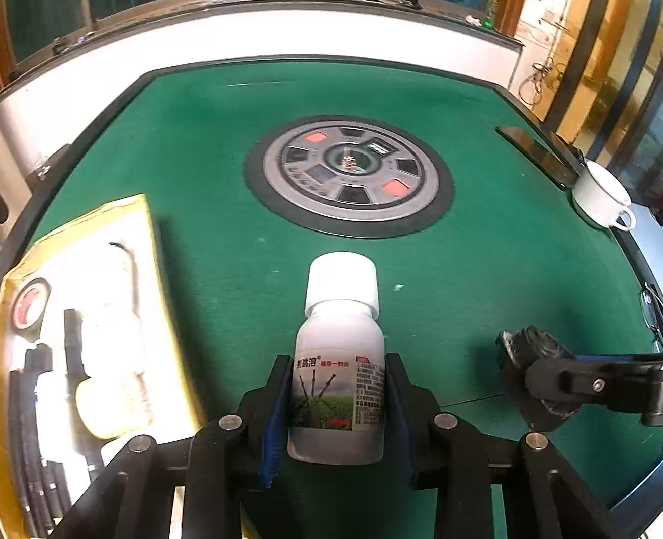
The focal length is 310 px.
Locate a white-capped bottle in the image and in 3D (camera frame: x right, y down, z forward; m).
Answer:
[336, 355], at (0.002, 0.028, 0.099)

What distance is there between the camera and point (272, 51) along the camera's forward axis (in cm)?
100.9

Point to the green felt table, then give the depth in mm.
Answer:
(201, 163), 311 mm

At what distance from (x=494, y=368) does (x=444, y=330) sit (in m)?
0.048

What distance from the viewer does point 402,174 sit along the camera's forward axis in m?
0.313

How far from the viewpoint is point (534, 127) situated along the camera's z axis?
0.465m

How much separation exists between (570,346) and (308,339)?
243mm

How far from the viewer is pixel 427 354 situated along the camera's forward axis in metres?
0.200

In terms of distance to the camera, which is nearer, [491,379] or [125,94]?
[491,379]

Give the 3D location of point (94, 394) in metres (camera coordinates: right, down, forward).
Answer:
(-0.132, 0.067, 0.125)

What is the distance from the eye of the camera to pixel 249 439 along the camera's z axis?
6.9 centimetres

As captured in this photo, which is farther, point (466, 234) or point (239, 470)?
point (466, 234)

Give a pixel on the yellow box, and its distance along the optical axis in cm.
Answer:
(148, 234), 20.4 cm

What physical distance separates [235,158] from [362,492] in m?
0.330

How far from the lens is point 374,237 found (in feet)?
0.848

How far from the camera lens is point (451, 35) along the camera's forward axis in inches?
38.22

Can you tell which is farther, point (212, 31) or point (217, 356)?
point (212, 31)

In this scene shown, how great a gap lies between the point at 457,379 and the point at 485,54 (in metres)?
1.480

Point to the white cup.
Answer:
[601, 196]

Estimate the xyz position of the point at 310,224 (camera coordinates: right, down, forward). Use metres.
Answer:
(-0.018, -0.039, 0.262)

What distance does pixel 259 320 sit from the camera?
20.7 cm
